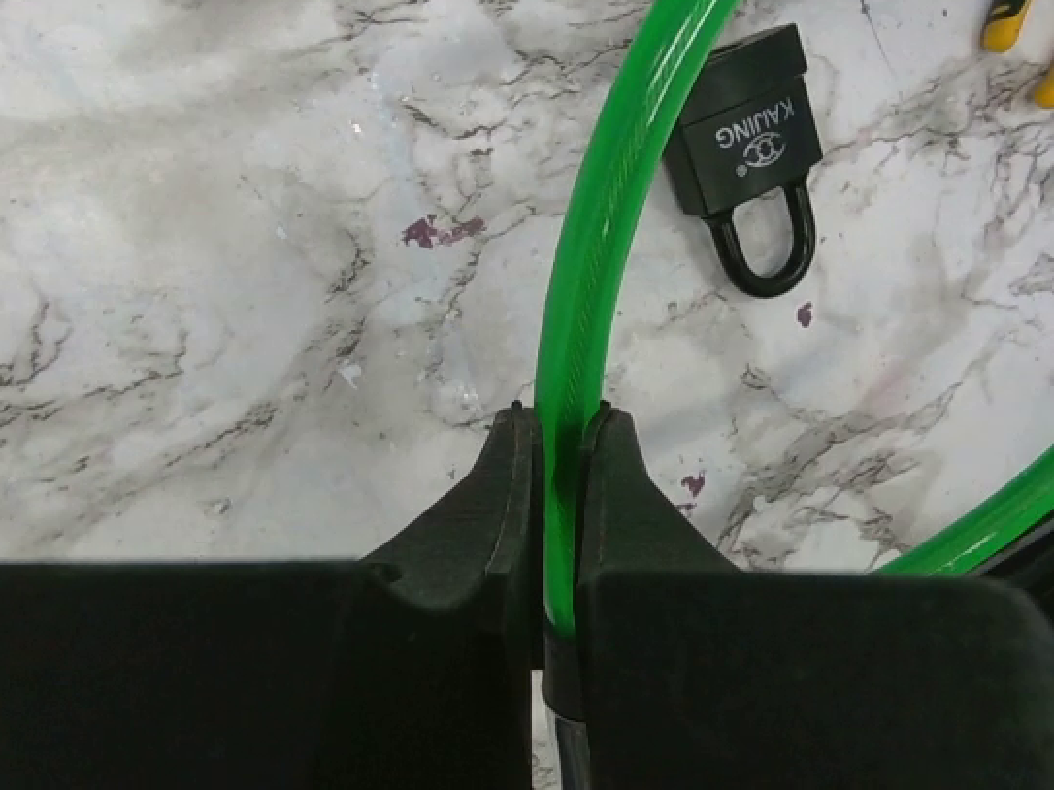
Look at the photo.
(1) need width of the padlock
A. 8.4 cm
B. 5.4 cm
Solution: B
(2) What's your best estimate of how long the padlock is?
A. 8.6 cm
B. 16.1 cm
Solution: A
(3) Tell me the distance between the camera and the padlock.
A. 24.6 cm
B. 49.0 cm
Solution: A
